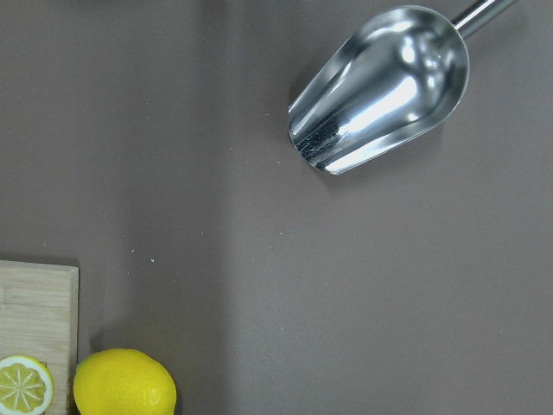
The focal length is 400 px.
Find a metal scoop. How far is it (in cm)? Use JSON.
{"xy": [380, 90], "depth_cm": 32.2}
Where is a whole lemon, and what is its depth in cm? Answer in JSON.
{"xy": [124, 385], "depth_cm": 31.8}
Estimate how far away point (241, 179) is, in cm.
35.6
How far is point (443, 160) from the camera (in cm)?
35.2
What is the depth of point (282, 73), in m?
0.349
